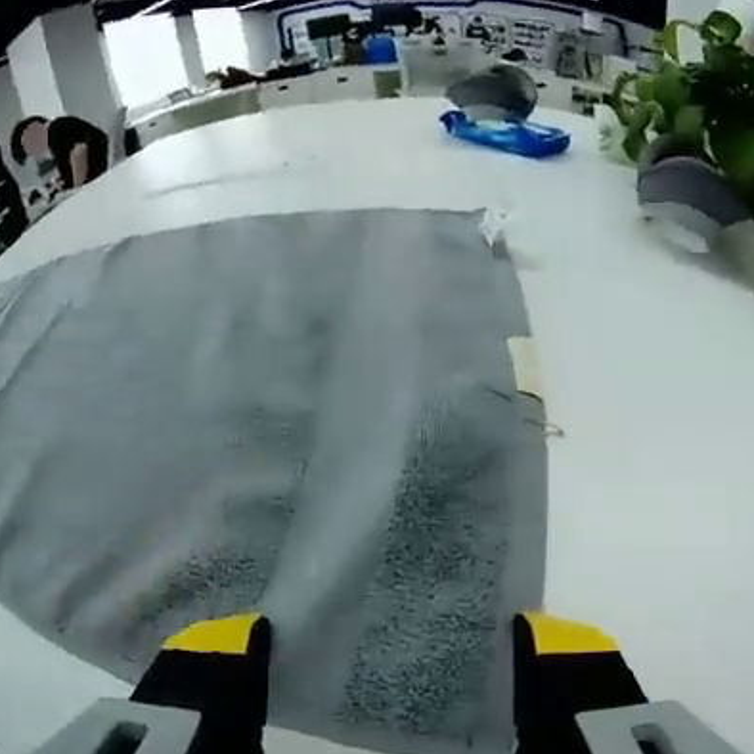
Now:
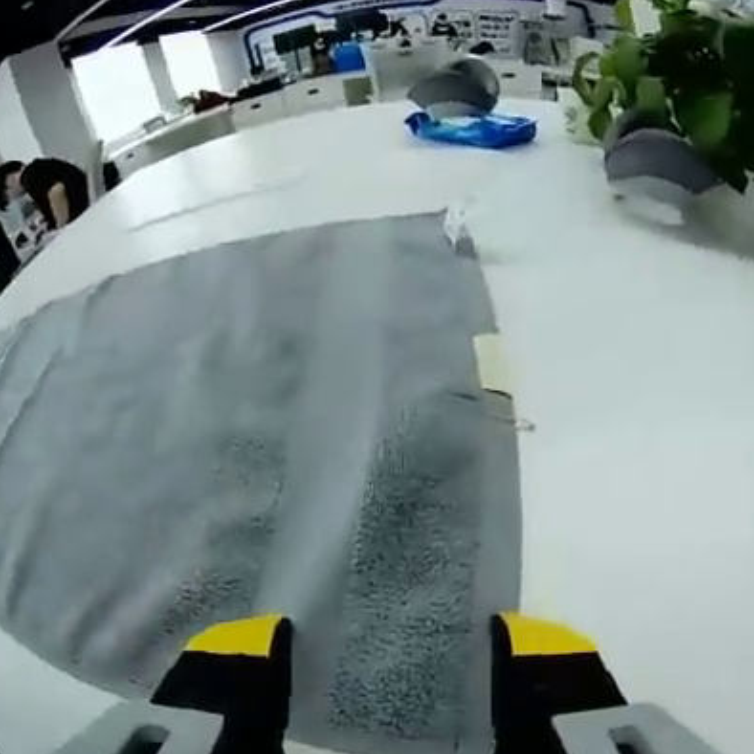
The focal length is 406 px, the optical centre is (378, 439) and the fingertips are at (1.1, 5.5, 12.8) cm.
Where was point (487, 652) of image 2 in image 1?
[510, 650]
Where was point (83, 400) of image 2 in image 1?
[90, 359]
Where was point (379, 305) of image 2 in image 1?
[413, 296]
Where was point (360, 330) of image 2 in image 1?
[393, 318]
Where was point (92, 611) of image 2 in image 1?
[85, 578]
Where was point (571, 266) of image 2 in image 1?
[601, 281]
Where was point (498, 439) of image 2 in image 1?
[529, 441]
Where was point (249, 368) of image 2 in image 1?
[273, 344]
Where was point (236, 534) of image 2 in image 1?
[253, 512]
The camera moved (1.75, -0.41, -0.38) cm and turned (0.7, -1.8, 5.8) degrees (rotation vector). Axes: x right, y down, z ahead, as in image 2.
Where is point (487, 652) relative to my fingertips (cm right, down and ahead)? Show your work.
Match in image 1: (510, 650)
Lens distortion: too large to triangulate
Depth by eye ~ 11.6 cm
Right of the camera ~ 3.6 cm
Down from the camera ~ 6.9 cm
Offset = (right, down, depth) - fingertips = (3.6, 6.9, 11.6) - (1.1, 5.5, 12.8) = (2.5, 1.4, -1.2) cm
Between the fingers? maybe
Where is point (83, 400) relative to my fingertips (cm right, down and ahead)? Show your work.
Match in image 1: (90, 359)
Lens distortion: too large to triangulate
Depth by eye ~ 22.5 cm
Right of the camera ~ -20.4 cm
Down from the camera ~ -2.7 cm
Offset = (right, down, depth) - fingertips = (-20.4, -2.7, 22.5) - (1.1, 5.5, 12.8) = (-21.5, -8.2, 9.7) cm
Between the fingers? no
